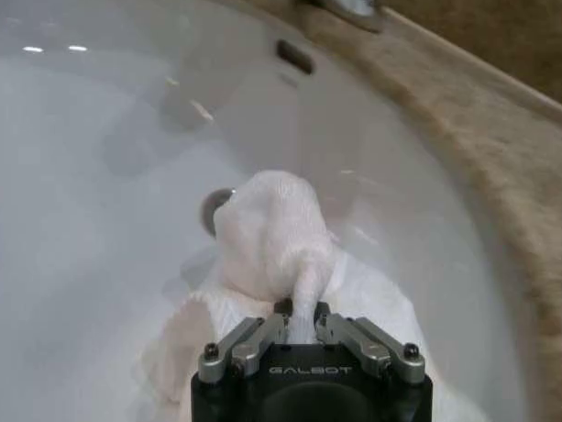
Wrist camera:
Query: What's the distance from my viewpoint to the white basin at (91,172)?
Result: 30.0 cm
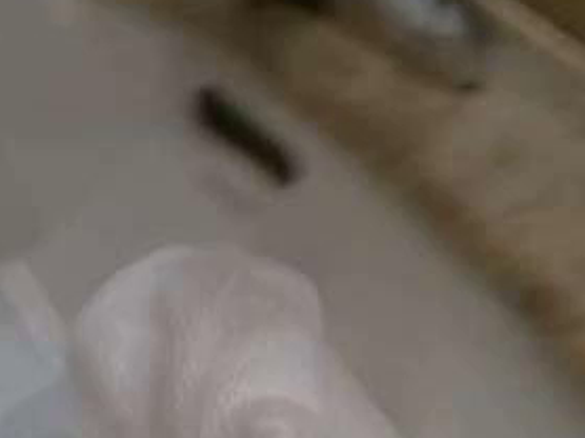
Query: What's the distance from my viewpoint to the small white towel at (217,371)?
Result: 19.7 cm
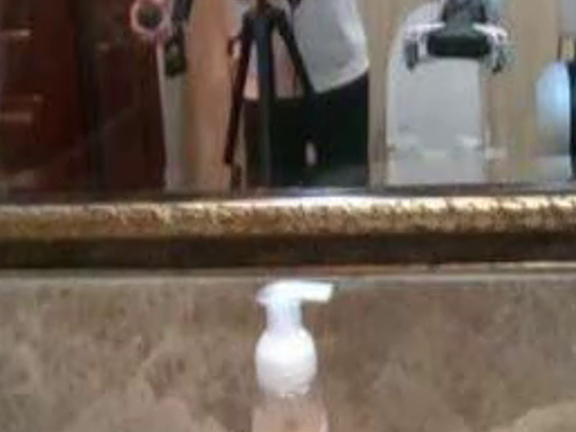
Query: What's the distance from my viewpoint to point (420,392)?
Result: 59.9 cm
